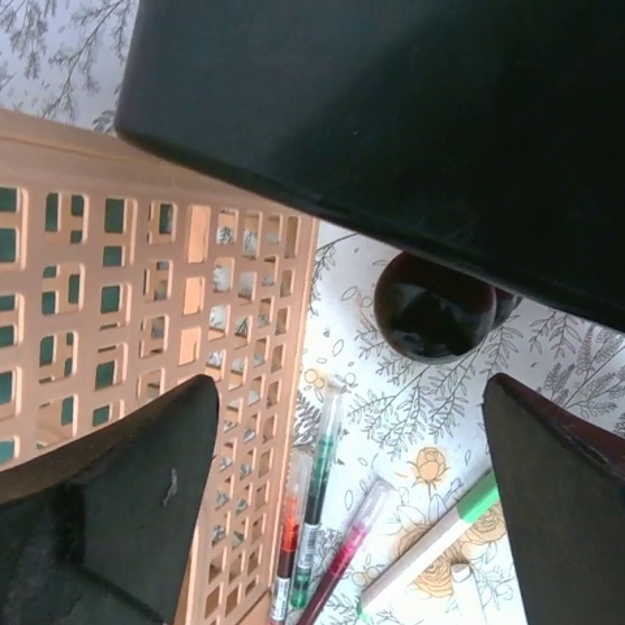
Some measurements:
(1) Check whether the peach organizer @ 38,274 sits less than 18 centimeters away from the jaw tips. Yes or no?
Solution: Yes
